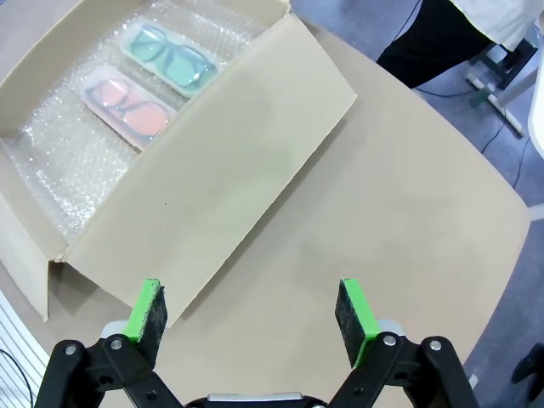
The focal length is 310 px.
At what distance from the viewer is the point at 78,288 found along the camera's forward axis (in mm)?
313

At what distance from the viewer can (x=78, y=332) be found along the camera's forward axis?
0.993 ft

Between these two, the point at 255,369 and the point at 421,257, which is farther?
the point at 421,257

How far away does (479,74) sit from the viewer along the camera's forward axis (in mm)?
1454

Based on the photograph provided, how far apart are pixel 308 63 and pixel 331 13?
1597 millimetres

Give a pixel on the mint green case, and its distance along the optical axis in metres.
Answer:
(167, 55), 0.342 metres

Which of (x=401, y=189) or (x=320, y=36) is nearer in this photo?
(x=401, y=189)

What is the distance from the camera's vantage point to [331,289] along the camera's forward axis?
1.077 ft

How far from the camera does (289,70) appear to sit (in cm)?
29.4

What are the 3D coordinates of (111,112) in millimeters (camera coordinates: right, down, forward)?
(-211, -127, 351)

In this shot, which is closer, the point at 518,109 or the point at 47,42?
the point at 47,42

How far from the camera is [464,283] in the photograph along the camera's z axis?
1.103ft

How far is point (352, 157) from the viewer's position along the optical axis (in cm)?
35.9

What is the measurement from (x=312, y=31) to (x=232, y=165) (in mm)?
264

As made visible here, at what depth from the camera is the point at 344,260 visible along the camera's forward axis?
0.335 m

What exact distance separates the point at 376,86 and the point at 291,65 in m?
0.153

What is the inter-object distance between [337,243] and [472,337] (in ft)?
0.772

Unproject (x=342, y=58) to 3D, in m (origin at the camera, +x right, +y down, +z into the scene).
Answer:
(0.099, -0.213, 0.388)

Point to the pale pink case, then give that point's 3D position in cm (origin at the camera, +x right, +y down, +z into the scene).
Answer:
(130, 108), at (-18.3, -13.1, 35.2)
